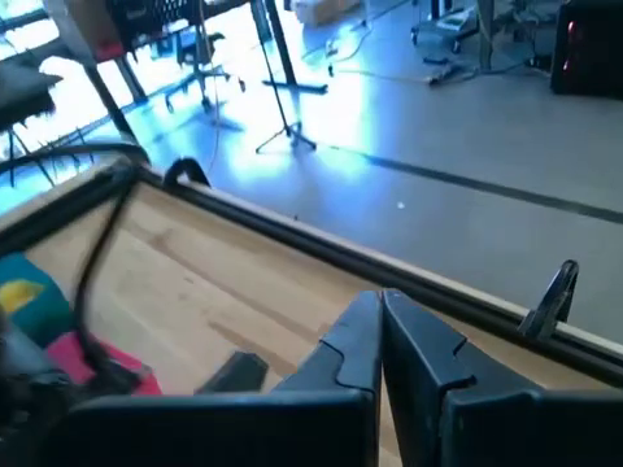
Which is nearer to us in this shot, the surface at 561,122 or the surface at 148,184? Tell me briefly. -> The surface at 148,184, by the look of it.
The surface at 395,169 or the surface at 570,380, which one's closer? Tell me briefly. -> It looks like the surface at 570,380 is nearer.
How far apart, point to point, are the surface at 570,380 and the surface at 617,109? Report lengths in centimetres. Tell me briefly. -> About 246cm.
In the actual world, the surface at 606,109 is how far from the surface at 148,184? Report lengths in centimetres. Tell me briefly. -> About 243cm apart.
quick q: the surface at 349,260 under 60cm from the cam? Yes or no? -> yes
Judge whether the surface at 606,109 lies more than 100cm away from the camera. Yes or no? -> yes
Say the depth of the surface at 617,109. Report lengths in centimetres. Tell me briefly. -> Its depth is about 214cm.
